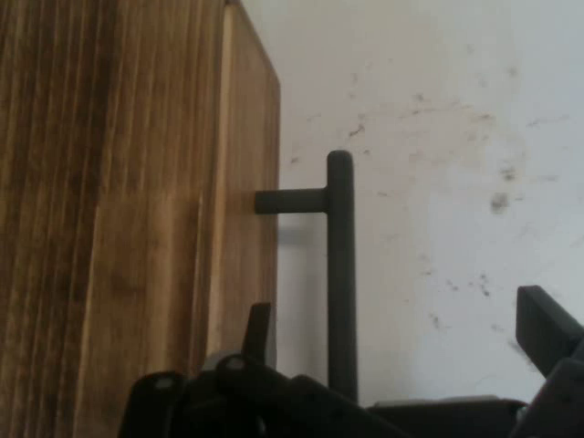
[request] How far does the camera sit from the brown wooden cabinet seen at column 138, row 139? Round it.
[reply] 25 cm
